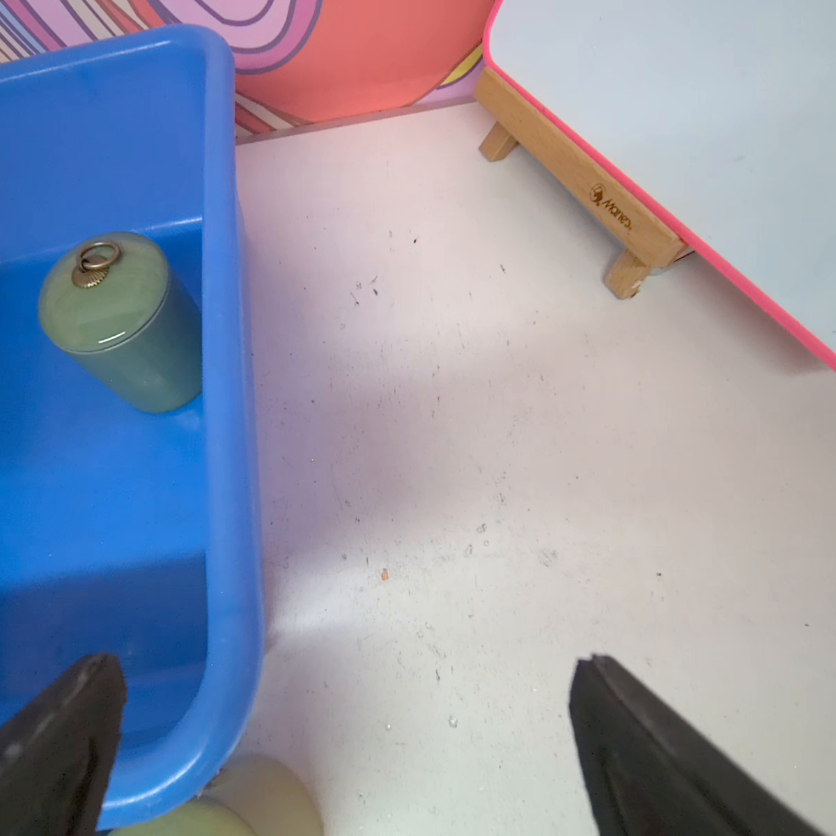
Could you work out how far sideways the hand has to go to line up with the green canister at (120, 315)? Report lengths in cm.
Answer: 13.6 cm left
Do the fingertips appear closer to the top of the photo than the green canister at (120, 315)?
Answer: no
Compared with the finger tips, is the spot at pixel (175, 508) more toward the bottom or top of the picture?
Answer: top
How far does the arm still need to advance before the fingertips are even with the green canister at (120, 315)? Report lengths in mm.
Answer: 199 mm
